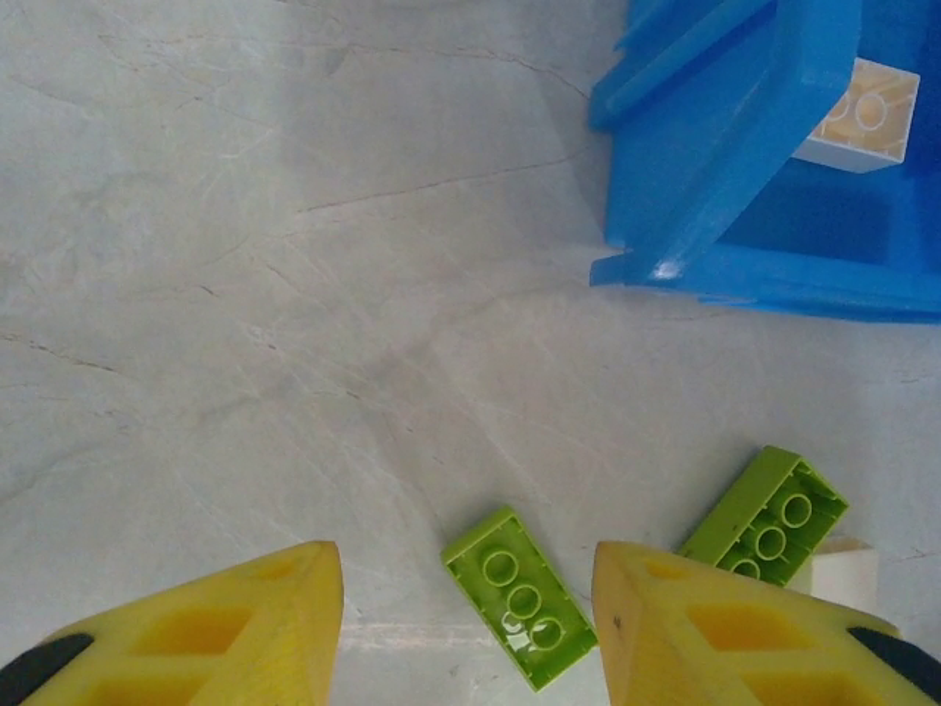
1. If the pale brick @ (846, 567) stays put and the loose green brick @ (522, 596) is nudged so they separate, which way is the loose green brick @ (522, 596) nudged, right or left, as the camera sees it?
left
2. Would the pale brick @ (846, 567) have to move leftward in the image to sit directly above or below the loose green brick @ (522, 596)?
yes
